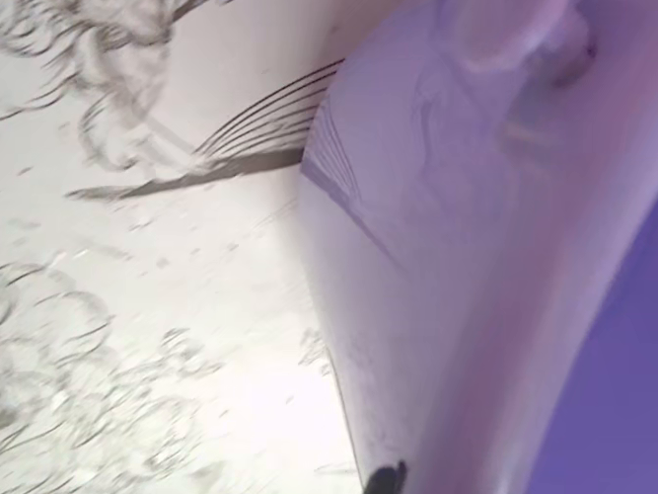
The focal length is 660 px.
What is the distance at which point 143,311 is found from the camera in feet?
0.849

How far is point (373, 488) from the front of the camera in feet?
0.309

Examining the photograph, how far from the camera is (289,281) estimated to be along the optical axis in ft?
0.890

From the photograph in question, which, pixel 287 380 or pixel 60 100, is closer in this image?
pixel 60 100

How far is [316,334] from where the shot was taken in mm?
284

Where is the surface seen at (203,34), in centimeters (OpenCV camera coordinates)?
(-4.2, -6.9, 23.0)

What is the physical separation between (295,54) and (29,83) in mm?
84

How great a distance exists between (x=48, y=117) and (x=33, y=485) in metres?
0.124

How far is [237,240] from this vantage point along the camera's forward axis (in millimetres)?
260

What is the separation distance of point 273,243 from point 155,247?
4.2 centimetres

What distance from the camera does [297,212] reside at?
0.853 feet

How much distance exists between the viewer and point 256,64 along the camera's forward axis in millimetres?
239

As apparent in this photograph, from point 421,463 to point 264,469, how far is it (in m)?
0.239

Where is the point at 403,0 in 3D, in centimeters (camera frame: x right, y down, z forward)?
(2.9, -8.9, 24.5)

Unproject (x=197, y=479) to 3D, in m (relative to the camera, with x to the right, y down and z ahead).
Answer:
(-0.048, 0.082, 0.289)

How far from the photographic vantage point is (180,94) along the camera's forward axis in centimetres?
23.5

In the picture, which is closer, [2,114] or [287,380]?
[2,114]

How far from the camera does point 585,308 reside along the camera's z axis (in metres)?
0.061

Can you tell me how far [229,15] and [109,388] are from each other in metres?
0.132

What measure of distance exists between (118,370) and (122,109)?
8.9 centimetres
